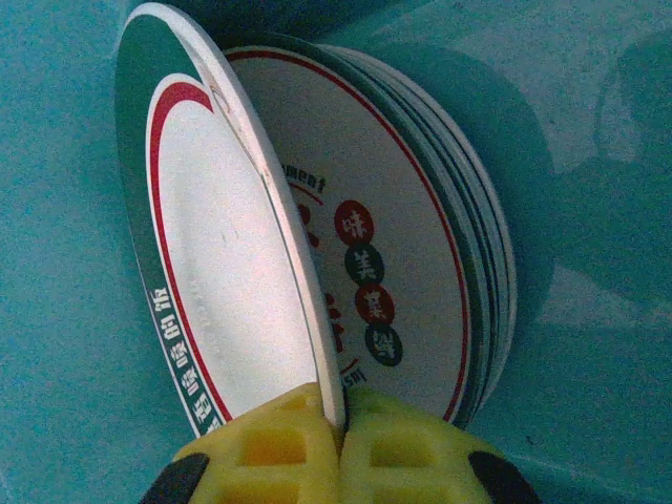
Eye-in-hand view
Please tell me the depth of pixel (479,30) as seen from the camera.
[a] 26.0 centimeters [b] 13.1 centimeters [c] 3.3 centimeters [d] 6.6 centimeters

[b] 13.1 centimeters

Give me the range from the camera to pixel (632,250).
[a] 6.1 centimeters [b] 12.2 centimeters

[b] 12.2 centimeters

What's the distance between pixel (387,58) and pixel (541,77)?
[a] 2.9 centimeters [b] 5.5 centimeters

[b] 5.5 centimeters

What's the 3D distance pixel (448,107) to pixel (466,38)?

2.2 centimeters

